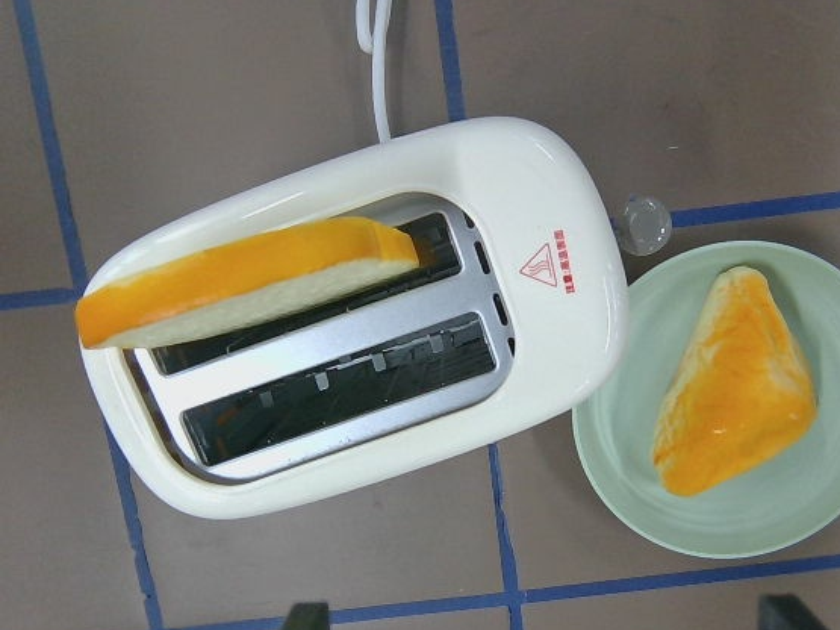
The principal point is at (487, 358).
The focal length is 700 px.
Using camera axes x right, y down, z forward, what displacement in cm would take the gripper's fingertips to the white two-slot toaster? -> (-8.2, -3.9, 15.0)
